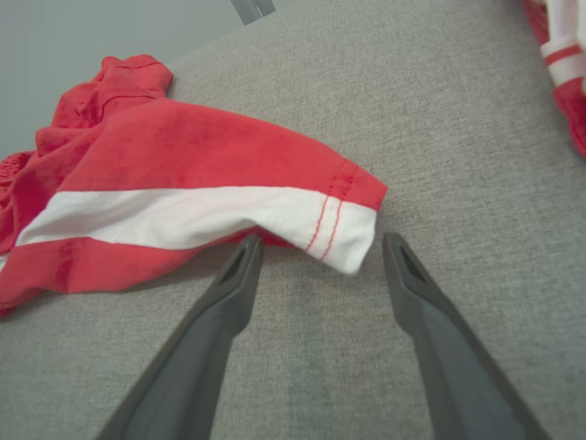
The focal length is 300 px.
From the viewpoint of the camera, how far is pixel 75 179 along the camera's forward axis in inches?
6.29

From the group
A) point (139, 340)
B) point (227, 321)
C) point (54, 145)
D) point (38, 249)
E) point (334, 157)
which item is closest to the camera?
point (227, 321)

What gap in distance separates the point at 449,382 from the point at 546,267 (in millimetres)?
58

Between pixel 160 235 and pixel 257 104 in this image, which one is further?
pixel 257 104

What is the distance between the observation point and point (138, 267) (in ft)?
0.463

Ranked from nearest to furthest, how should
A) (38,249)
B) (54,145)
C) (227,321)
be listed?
(227,321) → (38,249) → (54,145)

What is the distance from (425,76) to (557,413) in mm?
146

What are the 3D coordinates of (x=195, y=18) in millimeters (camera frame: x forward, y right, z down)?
(625, -199, -413)

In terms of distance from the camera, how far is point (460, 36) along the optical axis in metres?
0.154

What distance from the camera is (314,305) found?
0.381 feet

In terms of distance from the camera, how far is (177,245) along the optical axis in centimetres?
12.4

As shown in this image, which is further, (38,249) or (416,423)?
(38,249)

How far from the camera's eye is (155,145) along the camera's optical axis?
0.475 ft

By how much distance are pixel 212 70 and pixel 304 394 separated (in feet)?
0.865

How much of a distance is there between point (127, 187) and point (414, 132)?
0.454ft

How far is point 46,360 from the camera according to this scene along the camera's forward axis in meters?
0.170

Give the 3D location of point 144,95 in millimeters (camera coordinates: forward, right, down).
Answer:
(206, -98, -83)

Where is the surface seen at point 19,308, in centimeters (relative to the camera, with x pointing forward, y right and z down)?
(20.3, -17.8, 5.8)

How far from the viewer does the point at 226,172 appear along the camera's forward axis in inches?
5.09

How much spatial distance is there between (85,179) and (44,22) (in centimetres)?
76.8

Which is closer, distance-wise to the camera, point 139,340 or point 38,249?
point 139,340

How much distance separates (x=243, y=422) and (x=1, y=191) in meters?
0.222

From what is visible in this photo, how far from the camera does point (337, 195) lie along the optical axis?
0.099m
